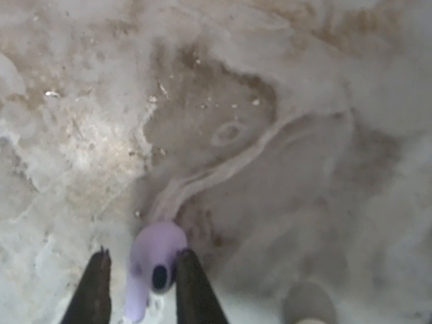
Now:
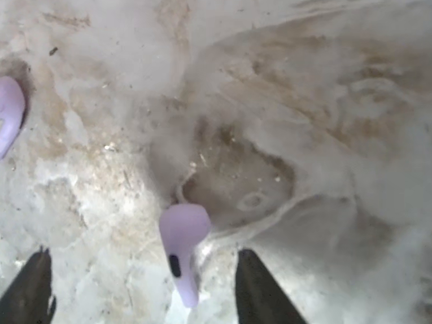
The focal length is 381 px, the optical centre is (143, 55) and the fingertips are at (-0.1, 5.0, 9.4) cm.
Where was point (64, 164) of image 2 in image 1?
[1, 121]
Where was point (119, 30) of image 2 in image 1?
out of view
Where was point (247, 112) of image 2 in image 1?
[212, 24]
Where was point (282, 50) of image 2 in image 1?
out of view
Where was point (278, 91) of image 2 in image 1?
out of view
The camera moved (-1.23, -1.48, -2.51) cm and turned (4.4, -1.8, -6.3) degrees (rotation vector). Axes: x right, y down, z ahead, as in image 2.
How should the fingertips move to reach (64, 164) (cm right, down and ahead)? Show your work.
In image 1: (1, 121)
Lens distortion: small
With the camera's turn undone = (1, 121) rotated by (-4.4, 1.8, 6.3) degrees = (5, 135)
Shift in x = 5 - 64 = -59 px
Pixels from centre = 5 - 143 = -138 px
Depth = (focal length * move right - pixels from centre * move ahead) / shift = (381 * (-1.23) - (-138) * (-2.51)) / (-59) = (-468.63 - 346.38) / (-59) = -815.01 / (-59) = 13.8 cm
Right of the camera ~ -2.9 cm
Down from the camera ~ 3.7 cm
Offset = (right, down, depth) - fingertips = (-2.9, 3.7, 13.8) - (-0.1, 5.0, 9.4) = (-2.8, -1.3, 4.4) cm
Between the fingers? no
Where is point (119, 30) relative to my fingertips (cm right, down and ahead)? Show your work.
In image 1: out of view, so can't triangulate
Depth ~ 13.1 cm
Right of the camera = (x - centre x) * depth / focal length = (119 - 143) * 13.1 / 381 = -0.8 cm
Down from the camera = (y - centre y) * depth / focal length = (30 - 55) * 13.1 / 381 = -0.9 cm
Offset = (right, down, depth) - fingertips = (-0.8, -0.9, 13.1) - (-0.1, 5.0, 9.4) = (-0.7, -5.9, 3.7) cm
Between the fingers? no
